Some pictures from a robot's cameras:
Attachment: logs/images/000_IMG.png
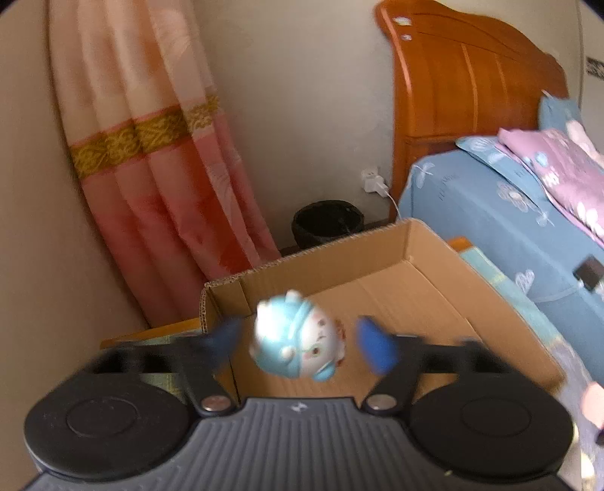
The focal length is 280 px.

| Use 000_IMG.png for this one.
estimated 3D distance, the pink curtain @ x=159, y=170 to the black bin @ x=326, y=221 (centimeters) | 73.7 |
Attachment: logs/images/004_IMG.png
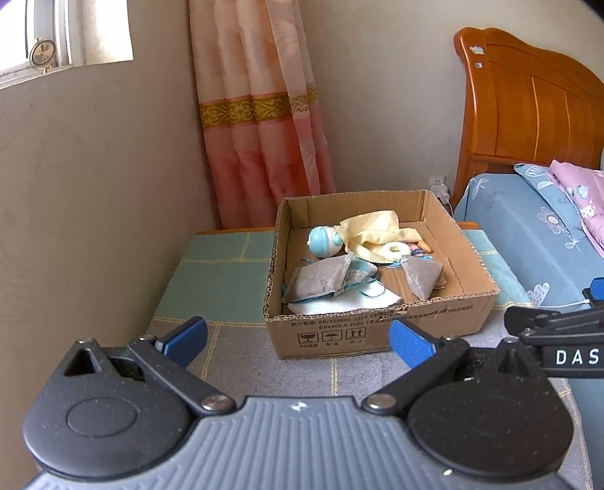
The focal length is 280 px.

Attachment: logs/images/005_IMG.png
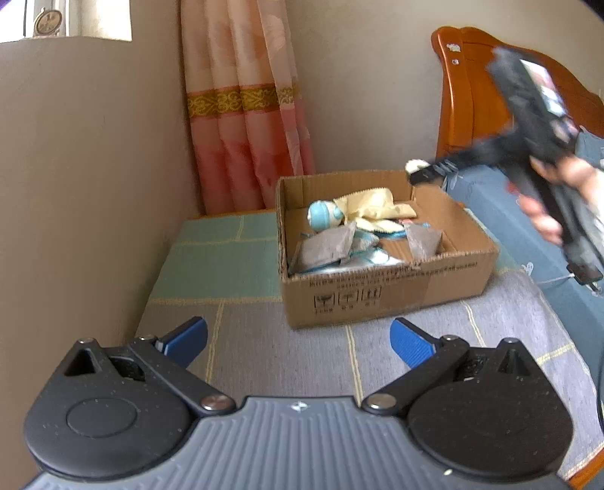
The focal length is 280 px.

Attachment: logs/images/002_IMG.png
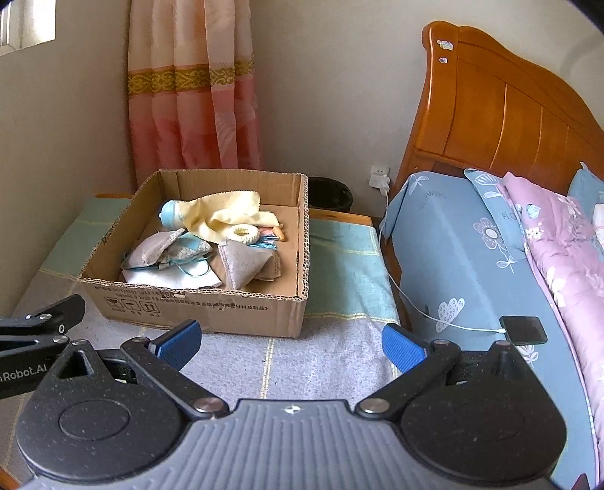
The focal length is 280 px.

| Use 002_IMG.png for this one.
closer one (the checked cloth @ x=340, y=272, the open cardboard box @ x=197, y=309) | open cardboard box |
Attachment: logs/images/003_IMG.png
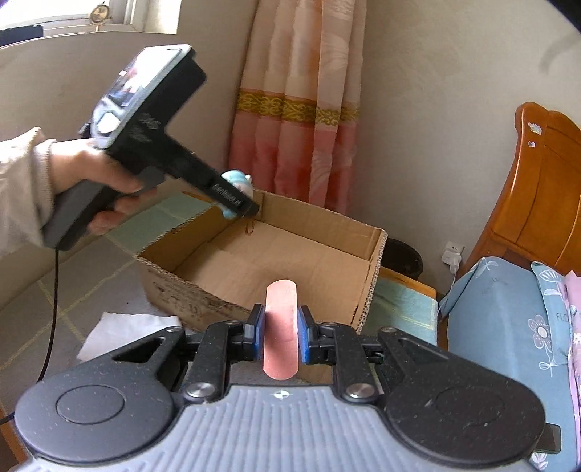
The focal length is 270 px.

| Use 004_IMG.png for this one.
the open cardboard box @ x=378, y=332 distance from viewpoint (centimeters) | 27.2 |
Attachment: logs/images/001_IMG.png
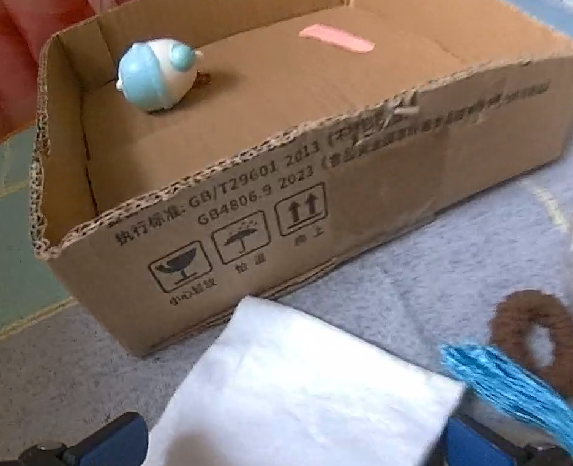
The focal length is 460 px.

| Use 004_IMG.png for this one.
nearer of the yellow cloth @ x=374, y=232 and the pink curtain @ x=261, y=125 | yellow cloth |
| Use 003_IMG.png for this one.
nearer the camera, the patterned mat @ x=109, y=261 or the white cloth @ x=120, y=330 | white cloth |
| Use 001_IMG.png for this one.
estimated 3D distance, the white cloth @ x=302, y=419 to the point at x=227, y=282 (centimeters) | 6.0 |
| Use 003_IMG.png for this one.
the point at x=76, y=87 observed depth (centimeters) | 26.6 |
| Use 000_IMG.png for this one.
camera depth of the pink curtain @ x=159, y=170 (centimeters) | 44.0 |
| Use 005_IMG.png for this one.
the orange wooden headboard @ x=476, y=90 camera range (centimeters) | 83.6 |
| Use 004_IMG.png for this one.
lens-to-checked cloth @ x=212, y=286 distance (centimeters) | 40.6 |
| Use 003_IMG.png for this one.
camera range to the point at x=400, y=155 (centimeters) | 93.6 |
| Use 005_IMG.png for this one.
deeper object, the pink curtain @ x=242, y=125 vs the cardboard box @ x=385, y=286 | pink curtain |
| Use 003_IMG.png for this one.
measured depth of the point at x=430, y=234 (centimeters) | 103.7 |
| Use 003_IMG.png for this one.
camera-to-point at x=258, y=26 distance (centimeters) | 55.1 |
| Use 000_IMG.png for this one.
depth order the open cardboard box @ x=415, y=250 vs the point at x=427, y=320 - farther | open cardboard box @ x=415, y=250 |
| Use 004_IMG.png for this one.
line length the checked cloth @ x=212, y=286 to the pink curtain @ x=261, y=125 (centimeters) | 43.6 |
